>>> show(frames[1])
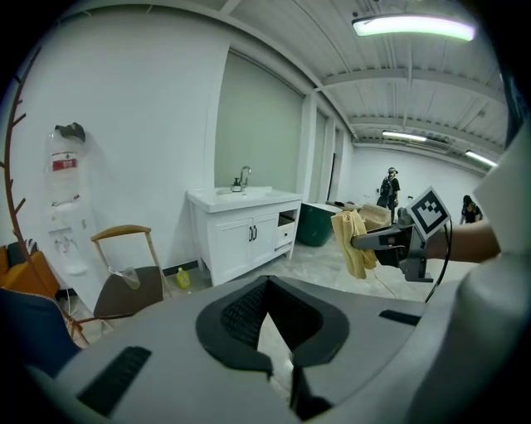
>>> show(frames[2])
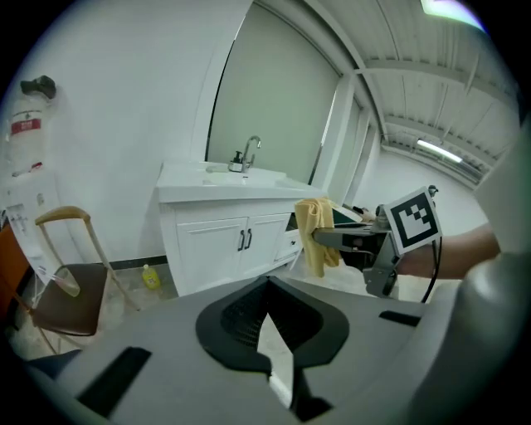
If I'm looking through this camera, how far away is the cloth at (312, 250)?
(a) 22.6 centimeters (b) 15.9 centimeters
a
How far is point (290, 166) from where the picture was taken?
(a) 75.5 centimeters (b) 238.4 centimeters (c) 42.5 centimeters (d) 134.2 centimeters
d
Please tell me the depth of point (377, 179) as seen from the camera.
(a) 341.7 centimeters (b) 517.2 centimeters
a
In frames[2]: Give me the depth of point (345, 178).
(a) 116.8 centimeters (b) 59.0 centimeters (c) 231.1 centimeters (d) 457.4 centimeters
c
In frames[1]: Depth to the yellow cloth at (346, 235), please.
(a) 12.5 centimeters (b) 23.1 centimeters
b
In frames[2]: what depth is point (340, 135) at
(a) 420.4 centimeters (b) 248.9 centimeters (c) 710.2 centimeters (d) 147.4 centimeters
d
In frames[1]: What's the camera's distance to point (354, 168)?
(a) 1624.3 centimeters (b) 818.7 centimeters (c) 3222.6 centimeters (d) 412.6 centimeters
d
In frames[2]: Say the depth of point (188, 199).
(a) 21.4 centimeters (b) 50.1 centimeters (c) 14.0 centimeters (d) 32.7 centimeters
d
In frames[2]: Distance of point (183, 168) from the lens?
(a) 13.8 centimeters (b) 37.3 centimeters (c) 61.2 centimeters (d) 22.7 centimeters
c
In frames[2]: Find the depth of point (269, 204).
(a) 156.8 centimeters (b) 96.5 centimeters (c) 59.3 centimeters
c
